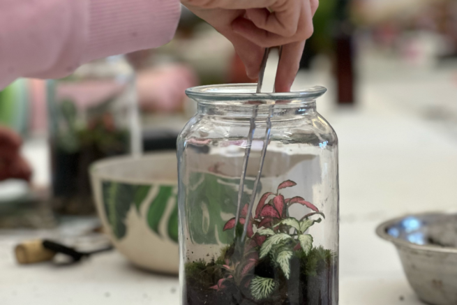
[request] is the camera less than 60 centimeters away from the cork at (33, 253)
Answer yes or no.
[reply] No
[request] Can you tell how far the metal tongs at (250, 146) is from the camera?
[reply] 69.4 centimeters
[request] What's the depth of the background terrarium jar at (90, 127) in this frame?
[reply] 108.5 centimeters
